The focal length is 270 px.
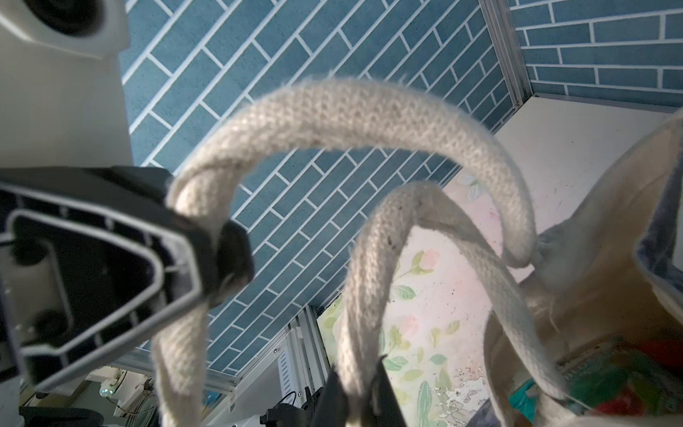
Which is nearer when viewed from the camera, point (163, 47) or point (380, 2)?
point (163, 47)

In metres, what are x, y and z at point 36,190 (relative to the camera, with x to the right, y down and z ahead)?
(-0.074, -0.005, 0.069)

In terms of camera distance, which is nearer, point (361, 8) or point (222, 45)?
point (222, 45)

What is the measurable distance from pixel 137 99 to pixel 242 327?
50.4cm

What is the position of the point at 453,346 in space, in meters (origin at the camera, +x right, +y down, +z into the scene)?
(0.185, 0.204, 0.426)

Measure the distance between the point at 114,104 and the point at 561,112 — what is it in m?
0.69

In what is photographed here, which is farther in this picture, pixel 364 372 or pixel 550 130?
pixel 550 130

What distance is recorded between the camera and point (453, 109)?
0.219 feet

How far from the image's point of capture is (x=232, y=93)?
468 millimetres

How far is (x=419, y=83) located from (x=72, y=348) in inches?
24.57

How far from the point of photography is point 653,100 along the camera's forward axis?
1.409 ft

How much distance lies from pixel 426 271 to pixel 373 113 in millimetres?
520

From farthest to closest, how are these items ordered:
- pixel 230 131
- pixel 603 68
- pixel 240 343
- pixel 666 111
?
pixel 240 343 → pixel 603 68 → pixel 666 111 → pixel 230 131

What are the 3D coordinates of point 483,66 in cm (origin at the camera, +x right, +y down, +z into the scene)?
(32.5, -31.2, 60.1)

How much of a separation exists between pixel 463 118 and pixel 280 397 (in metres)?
0.70

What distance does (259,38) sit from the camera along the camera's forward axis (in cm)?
44.8

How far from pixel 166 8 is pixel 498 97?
68.1 centimetres

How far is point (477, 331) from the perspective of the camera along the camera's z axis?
0.41m

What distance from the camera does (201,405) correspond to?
0.09 m

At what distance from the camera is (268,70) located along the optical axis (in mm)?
471

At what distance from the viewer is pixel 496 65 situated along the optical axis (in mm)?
609

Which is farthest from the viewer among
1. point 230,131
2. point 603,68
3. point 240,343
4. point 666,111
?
point 240,343

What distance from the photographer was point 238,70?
18.03 inches
